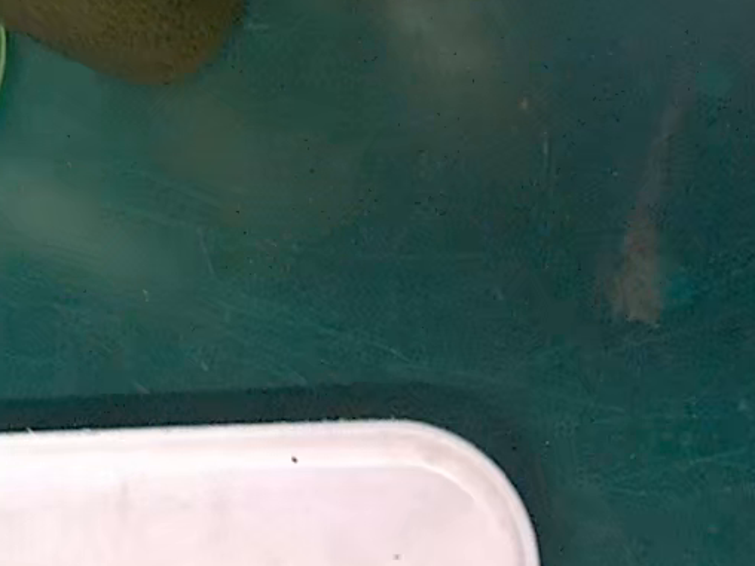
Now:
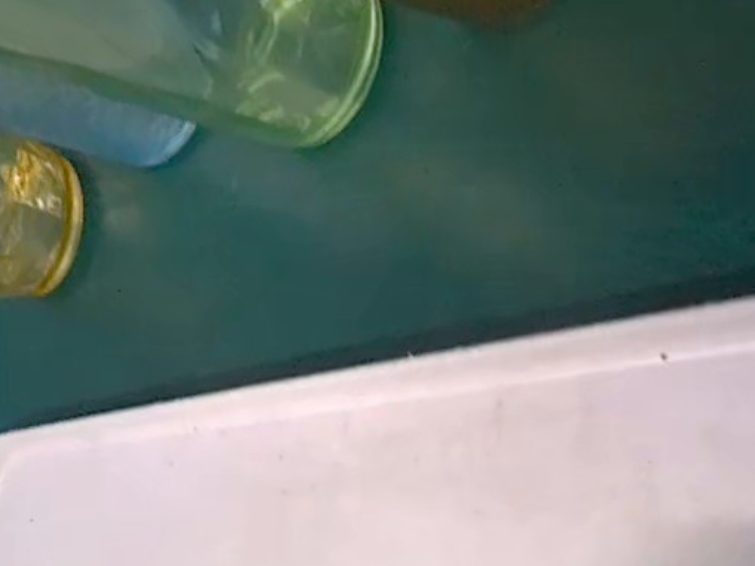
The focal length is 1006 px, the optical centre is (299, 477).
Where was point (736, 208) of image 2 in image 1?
[363, 322]
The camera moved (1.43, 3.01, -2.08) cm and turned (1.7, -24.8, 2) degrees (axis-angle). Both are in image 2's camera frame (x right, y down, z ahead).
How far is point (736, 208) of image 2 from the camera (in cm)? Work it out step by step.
Same point in image 1: (363, 322)
Lens distortion: small, but non-square pixels can throw off triangulation
Depth: about 25.1 cm
